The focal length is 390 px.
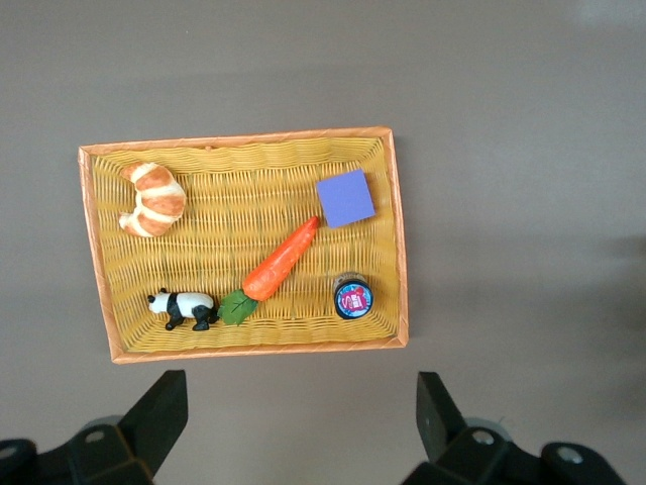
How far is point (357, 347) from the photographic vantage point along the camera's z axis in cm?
50.7

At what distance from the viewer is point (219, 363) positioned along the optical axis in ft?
1.899

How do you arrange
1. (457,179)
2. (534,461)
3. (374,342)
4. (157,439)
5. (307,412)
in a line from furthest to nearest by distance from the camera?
(307,412)
(457,179)
(374,342)
(157,439)
(534,461)

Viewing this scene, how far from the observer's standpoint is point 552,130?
544 millimetres

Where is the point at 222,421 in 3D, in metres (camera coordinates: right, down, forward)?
(-0.157, 0.265, 0.589)

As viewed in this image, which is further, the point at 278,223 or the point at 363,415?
the point at 363,415

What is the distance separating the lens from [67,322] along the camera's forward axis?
57.0cm

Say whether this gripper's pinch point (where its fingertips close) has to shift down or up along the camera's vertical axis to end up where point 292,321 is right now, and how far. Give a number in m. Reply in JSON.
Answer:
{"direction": "down", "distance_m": 0.045}

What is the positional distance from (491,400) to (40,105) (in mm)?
775

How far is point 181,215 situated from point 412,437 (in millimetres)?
475

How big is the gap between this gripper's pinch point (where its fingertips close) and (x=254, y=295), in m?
0.374

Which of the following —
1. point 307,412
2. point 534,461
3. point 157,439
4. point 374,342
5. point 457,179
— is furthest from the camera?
point 307,412

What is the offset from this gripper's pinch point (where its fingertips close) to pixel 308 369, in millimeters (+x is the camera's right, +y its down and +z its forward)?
(-16, 120, 417)

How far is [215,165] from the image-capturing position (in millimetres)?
530

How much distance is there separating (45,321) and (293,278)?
37.1 cm

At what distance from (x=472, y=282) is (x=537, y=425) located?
0.248m

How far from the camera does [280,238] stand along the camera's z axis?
555 millimetres

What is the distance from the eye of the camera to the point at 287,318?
57.0 cm

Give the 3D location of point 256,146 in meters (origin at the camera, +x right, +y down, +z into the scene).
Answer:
(-0.088, -0.128, 0.496)

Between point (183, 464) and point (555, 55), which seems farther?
point (183, 464)

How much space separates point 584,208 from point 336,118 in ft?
1.239

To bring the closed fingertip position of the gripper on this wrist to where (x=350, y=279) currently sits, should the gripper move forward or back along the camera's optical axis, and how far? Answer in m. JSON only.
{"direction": "forward", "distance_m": 0.328}

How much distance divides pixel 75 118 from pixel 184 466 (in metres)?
0.535

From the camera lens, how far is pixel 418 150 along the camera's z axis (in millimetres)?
546

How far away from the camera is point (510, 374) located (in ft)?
1.911

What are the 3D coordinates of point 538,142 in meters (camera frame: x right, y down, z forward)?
(0.299, -0.146, 0.546)

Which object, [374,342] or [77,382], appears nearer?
[374,342]
